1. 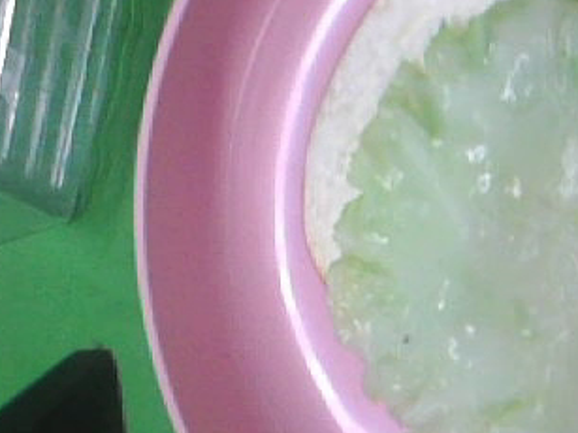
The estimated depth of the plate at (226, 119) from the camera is 23 cm.
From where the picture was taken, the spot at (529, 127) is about 17 cm away.
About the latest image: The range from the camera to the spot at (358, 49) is 21 cm.
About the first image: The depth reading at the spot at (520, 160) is 17 cm.
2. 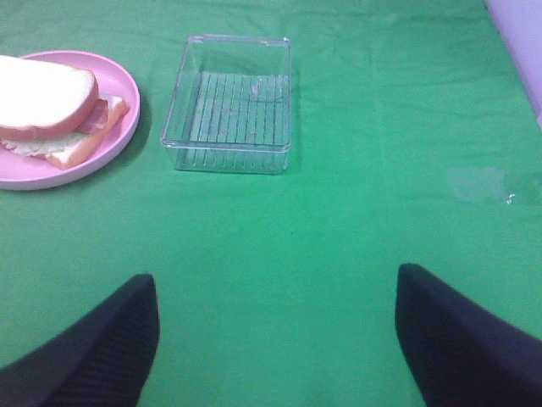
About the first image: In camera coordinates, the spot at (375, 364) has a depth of 20 cm.
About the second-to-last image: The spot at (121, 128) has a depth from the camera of 27 cm.
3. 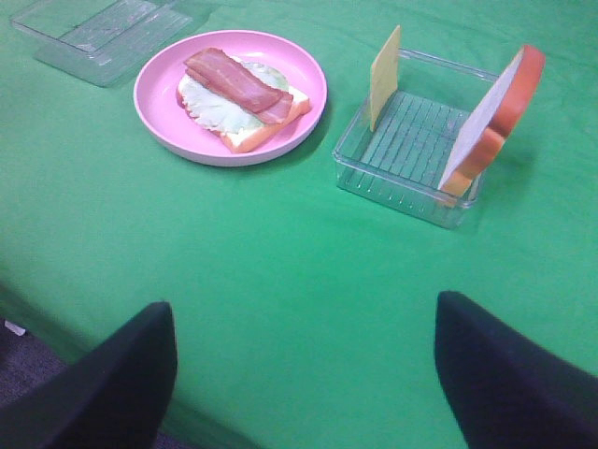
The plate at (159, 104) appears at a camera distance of 51 cm.
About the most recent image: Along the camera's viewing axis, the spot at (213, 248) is 41 cm out.
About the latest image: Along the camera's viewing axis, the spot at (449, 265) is 41 cm out.
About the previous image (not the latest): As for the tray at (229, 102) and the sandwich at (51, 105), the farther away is the tray.
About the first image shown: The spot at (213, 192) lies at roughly 24 cm from the camera.
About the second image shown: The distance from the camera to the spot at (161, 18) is 64 cm.
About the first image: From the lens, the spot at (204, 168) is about 24 cm away.
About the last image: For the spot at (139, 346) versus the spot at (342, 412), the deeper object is the spot at (342, 412).
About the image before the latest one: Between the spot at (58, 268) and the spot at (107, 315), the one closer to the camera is the spot at (107, 315).
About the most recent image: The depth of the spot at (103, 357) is 9 cm.
